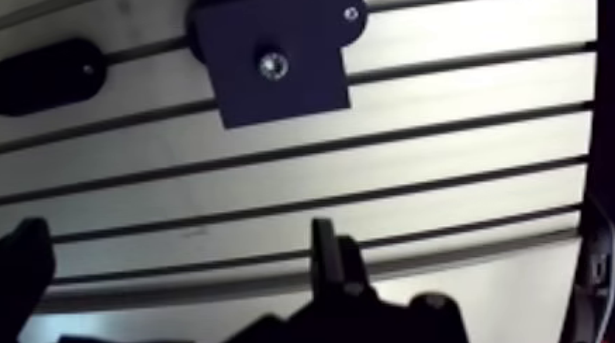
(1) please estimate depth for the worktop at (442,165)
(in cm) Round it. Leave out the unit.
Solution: 41
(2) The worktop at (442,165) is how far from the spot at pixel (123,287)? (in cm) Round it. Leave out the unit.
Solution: 31
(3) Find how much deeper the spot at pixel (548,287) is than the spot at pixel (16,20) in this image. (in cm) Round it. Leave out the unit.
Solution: 13
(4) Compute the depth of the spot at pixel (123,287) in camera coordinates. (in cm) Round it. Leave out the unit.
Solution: 48
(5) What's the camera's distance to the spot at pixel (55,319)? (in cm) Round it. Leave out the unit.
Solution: 49
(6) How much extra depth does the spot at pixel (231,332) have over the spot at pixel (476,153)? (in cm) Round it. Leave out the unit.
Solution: 9
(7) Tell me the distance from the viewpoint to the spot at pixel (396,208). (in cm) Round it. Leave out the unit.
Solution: 43
